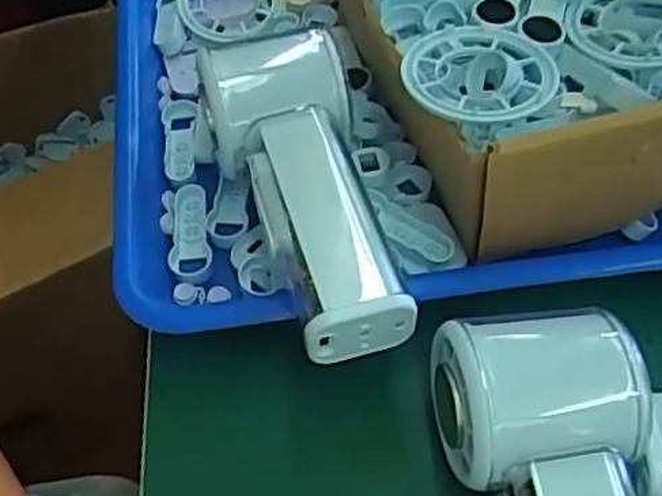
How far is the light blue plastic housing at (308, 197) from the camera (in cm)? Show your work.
Endpoints: (257, 40), (354, 358)
Actual size ≈ 13.5 cm
Size in the image = sqrt((354 - 257)^2 + (358 - 40)^2) = 332 px
Focal length ≈ 760 px
Distance from the camera = focal length * actual size / size in the image = 760 * 13.5 / 332 = 30.9 cm
